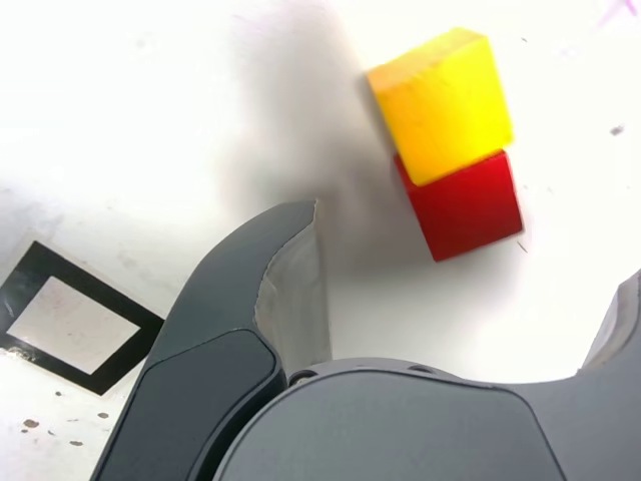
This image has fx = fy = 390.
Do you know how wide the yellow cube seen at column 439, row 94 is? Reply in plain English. Maybe 39 mm.
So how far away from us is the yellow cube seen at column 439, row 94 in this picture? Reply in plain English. 135 mm from the camera.
